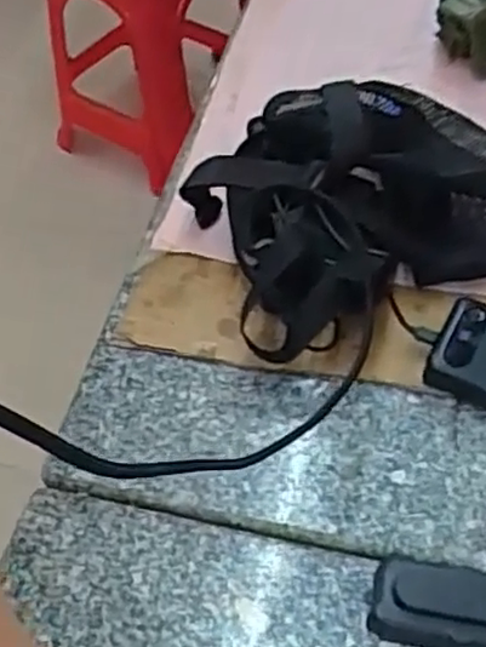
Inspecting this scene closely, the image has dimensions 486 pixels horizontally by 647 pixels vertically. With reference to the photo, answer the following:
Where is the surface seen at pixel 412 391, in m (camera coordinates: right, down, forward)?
(0.127, 0.052, 0.599)

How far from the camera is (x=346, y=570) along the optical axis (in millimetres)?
510

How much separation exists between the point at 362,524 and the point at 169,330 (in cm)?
21.7

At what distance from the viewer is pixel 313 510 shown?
536mm

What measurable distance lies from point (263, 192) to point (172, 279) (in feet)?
0.348

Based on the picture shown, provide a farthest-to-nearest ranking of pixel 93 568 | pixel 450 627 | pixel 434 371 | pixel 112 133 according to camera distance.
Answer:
pixel 112 133 > pixel 434 371 > pixel 93 568 > pixel 450 627

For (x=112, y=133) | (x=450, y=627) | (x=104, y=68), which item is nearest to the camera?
(x=450, y=627)

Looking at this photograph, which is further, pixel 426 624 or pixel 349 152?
pixel 349 152

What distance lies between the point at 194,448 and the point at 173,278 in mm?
168

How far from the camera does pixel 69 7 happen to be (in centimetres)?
183.8

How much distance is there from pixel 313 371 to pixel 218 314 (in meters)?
0.094

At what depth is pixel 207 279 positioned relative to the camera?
673 millimetres

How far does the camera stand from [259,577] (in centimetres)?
50.9

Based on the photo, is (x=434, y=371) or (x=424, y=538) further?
(x=434, y=371)

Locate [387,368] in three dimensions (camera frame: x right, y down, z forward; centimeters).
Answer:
(10.9, 3.5, 61.0)

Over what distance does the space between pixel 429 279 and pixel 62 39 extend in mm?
1549

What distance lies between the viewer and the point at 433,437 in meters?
0.573

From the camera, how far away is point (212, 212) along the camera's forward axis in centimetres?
70.5

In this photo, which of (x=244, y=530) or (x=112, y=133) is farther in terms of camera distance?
(x=112, y=133)

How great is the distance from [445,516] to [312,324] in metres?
0.161

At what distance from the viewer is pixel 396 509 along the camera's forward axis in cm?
53.6

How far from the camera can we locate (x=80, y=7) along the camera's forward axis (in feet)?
5.929

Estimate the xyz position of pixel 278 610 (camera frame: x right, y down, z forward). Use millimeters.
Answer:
(23, 182, 493)
